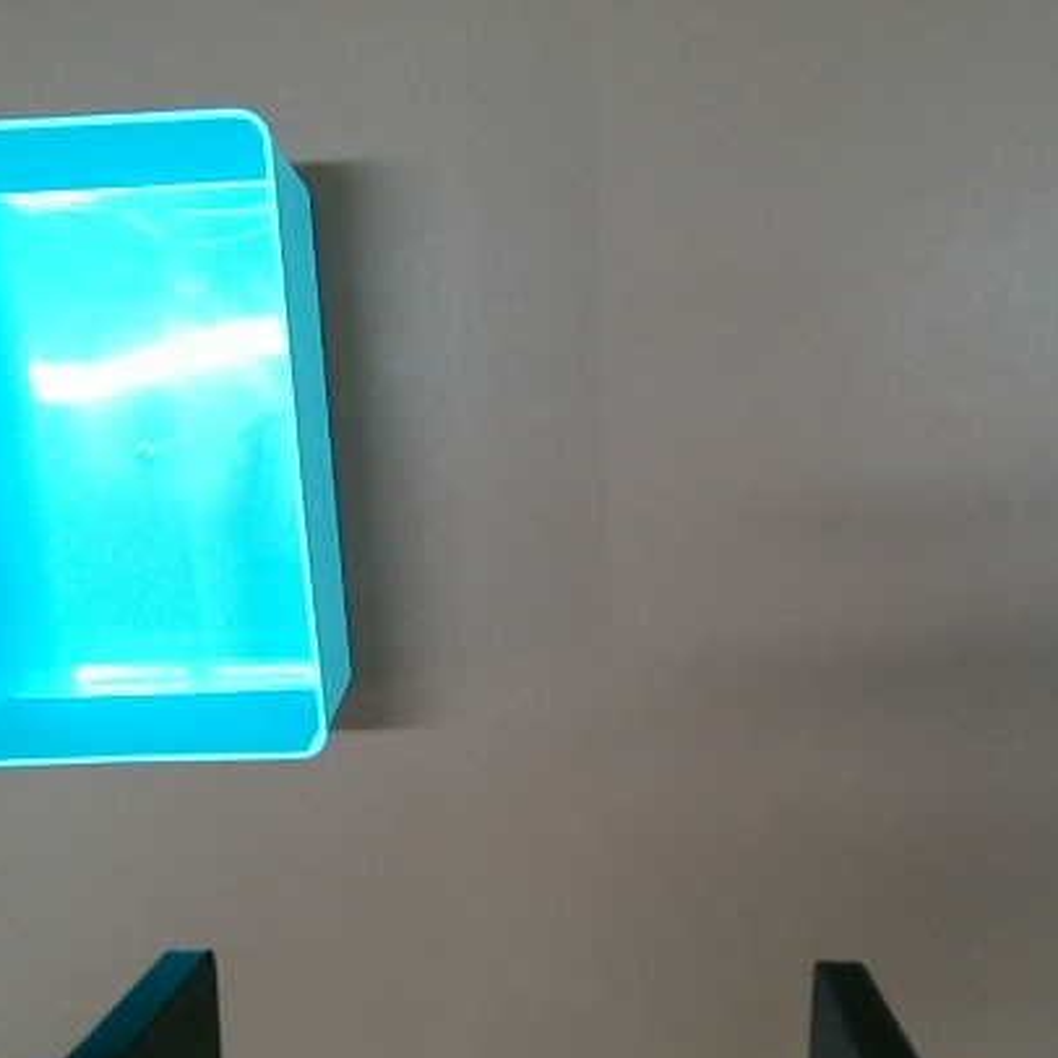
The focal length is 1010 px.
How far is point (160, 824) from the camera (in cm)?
65.6
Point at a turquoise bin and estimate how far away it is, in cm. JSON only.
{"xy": [63, 327], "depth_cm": 58.7}
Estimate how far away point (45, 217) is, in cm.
57.4
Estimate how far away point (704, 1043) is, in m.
0.689
